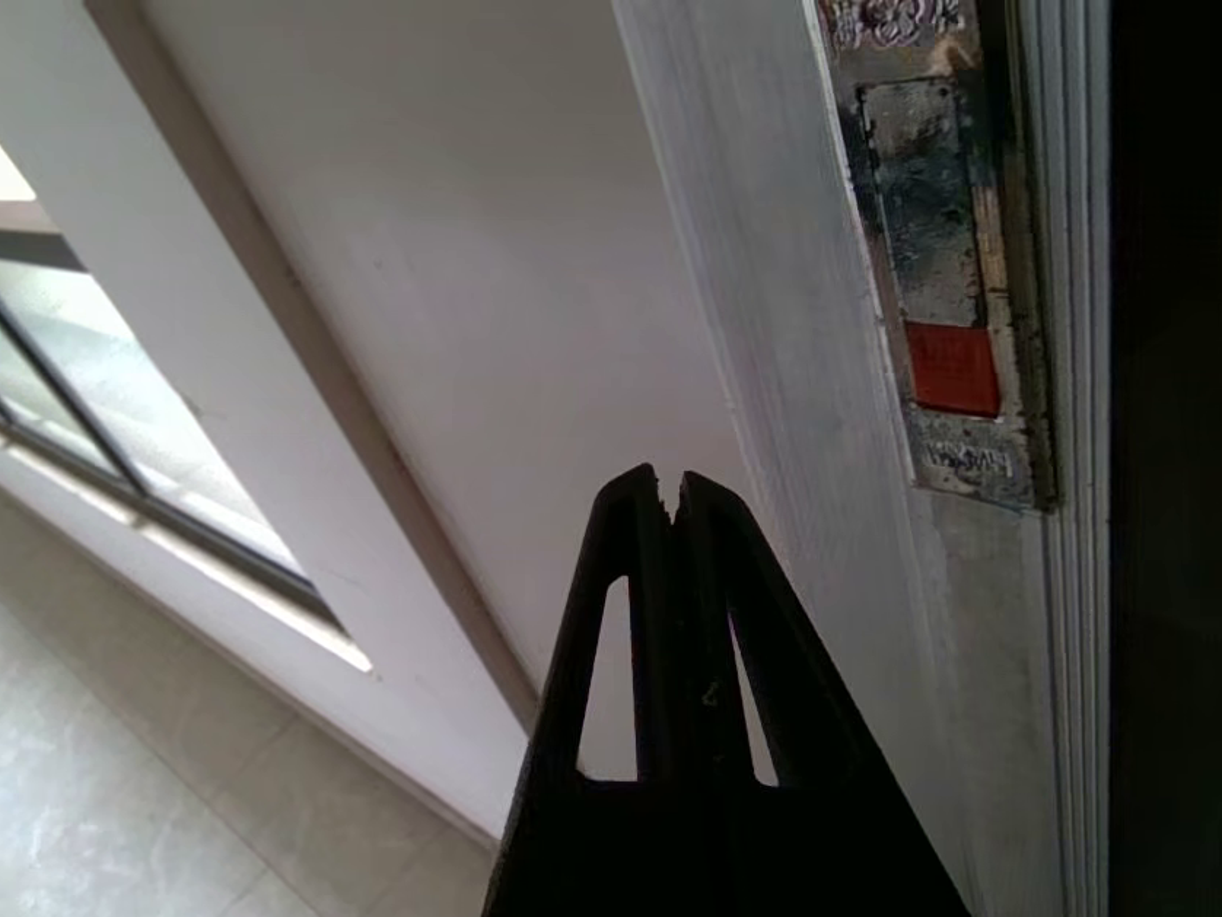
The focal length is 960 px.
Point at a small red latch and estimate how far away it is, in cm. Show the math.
Pixel: (951, 352)
Opposite edges: (912, 369), (995, 369)
Apparent span = 995 - 912 = 83 px
Real span: about 1.1 cm
Depth = focal length * real span / apparent span = 960 * 1.1 / 83 = 12.7 cm
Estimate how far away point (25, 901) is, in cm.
216.5
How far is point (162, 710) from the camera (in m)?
2.500
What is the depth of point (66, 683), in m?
2.751
